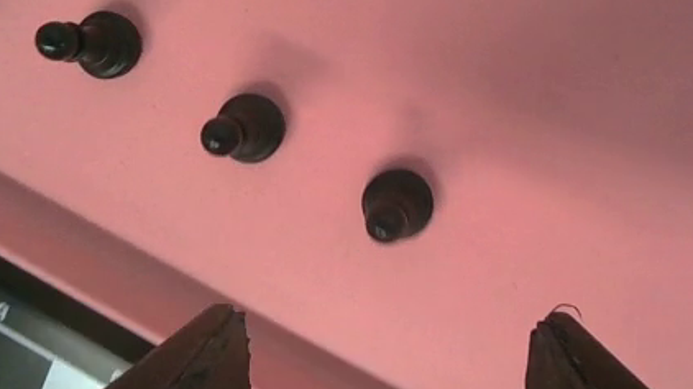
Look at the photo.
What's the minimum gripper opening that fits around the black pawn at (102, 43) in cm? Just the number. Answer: 1.3
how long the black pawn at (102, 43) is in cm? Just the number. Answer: 2.3
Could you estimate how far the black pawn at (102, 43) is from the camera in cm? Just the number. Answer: 14.1
